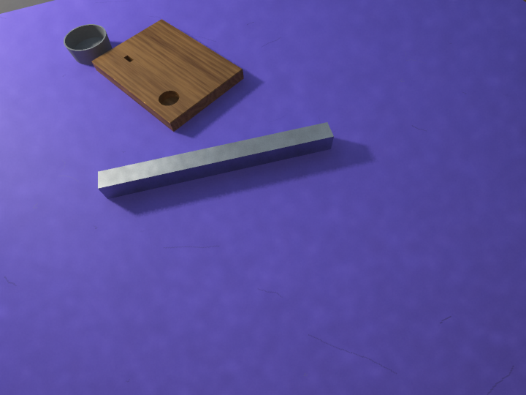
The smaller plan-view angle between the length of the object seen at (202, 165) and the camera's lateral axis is 14°.
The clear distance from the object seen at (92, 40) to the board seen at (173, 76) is 0.6 centimeters.
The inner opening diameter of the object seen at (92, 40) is 3.9 centimeters.
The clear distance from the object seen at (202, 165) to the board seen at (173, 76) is 3.9 centimeters.
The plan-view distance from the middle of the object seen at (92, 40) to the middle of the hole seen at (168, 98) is 12.4 centimeters.
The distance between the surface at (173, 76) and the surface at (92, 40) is 11.8 centimeters.
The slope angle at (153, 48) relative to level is 0°.
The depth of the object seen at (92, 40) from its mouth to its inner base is 1.3 centimeters.
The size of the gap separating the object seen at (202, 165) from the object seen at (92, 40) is 14.9 centimeters.
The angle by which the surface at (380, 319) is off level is 0°.
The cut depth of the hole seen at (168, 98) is 0.8 centimeters.
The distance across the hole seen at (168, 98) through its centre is 1.8 centimeters.
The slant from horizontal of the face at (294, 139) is 0°.
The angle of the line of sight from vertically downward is 29°.
